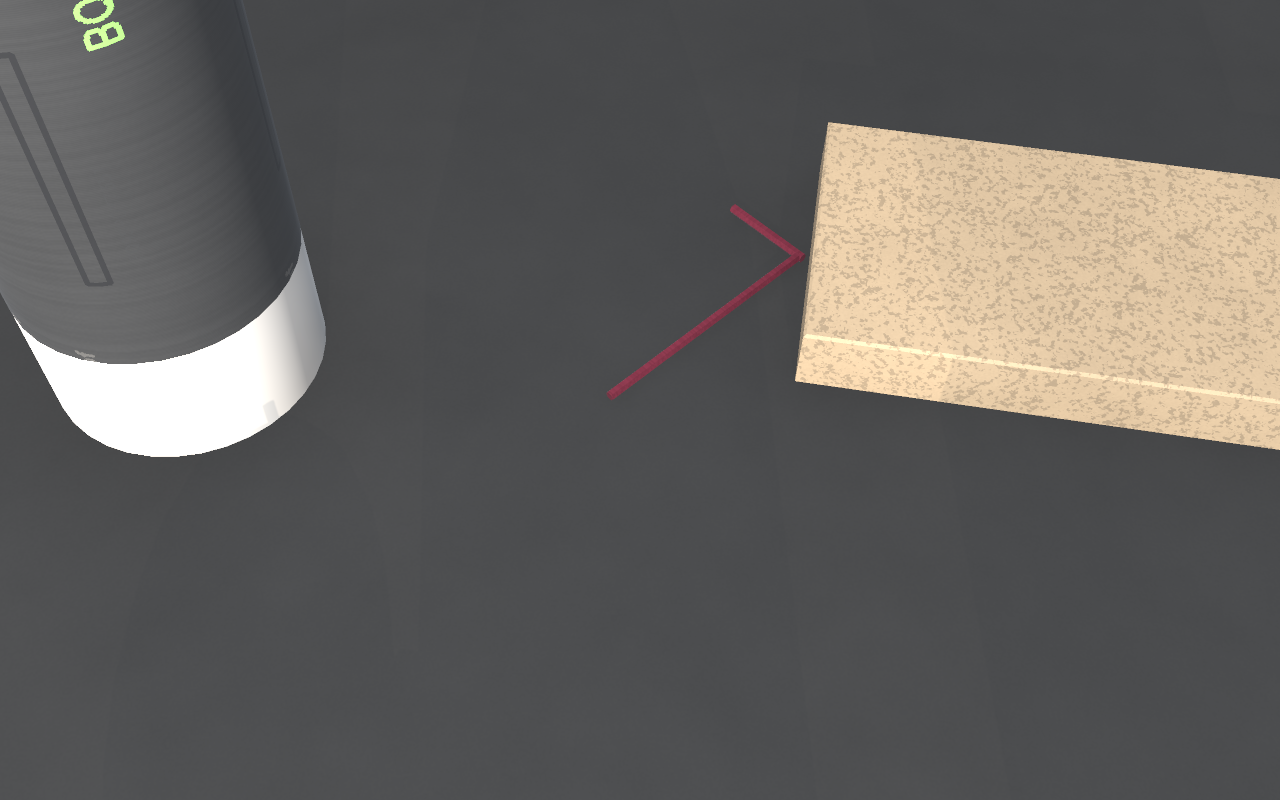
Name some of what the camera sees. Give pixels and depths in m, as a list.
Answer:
- hex key (725, 308): 0.391 m

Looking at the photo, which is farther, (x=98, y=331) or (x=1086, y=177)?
(x=1086, y=177)

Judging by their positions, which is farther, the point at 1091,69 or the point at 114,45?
the point at 1091,69

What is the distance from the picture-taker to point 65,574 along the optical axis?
335mm

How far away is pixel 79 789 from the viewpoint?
0.30 m

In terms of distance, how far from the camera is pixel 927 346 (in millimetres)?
360

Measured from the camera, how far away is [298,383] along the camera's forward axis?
36.7 cm

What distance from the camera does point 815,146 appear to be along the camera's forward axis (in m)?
0.44

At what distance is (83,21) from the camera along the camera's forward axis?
0.25 metres

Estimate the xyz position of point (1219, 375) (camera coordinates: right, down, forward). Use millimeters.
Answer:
(156, -7, 356)

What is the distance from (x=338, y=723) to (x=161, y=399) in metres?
0.10

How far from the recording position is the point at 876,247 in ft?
1.25

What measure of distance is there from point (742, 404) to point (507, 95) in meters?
0.15

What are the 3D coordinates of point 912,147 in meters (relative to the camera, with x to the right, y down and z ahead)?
(0.084, -0.078, 0.408)

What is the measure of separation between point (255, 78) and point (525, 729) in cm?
16.4

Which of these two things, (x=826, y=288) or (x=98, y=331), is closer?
(x=98, y=331)

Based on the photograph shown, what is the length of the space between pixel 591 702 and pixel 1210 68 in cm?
32.2

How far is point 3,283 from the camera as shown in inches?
12.41
